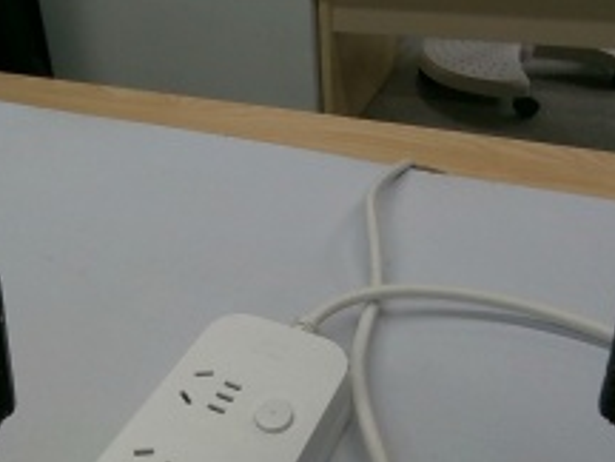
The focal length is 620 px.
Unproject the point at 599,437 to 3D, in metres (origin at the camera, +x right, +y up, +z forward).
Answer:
(0.117, -0.084, 0.258)

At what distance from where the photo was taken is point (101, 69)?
178.5 cm

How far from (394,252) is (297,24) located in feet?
4.177

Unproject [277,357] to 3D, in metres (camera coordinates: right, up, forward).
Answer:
(-0.013, -0.053, 0.256)

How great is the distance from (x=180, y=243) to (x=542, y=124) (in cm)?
157.9

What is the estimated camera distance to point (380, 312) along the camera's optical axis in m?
0.321

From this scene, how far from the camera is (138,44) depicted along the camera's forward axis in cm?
169.9

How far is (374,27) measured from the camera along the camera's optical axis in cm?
152.9

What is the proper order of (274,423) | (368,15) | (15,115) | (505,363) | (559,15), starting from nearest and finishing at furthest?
(274,423), (505,363), (15,115), (559,15), (368,15)

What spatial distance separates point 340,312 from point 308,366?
0.238ft

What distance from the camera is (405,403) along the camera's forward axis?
0.274 m

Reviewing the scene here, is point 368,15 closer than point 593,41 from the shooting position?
No

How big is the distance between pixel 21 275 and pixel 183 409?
181 mm

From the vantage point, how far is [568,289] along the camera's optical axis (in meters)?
0.331

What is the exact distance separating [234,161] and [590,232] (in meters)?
0.241

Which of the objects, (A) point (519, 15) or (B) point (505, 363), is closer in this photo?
(B) point (505, 363)

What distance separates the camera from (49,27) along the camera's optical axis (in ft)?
5.785

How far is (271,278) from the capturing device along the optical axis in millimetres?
348

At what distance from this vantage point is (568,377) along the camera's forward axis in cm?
28.4

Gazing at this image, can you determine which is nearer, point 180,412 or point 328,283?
point 180,412

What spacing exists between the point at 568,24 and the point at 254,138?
110.0 centimetres

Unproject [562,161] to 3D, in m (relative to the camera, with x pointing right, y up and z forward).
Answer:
(0.181, 0.050, 0.468)

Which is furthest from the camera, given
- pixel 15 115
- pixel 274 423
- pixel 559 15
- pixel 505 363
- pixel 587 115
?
pixel 587 115
